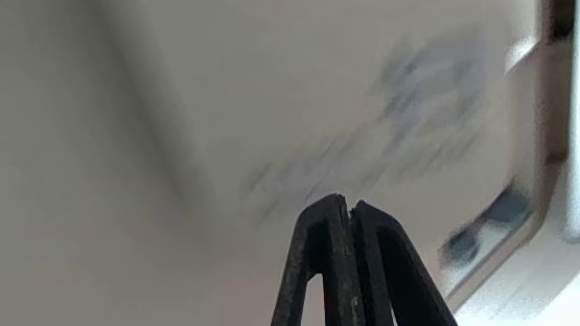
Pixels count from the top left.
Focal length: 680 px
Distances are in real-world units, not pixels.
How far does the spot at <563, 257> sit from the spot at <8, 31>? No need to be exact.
About 1.27 metres
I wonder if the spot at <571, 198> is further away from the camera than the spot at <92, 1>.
Yes
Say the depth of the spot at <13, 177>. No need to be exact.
About 0.21 metres
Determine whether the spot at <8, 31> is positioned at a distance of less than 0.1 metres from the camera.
No
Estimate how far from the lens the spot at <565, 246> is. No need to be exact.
About 1.31 metres
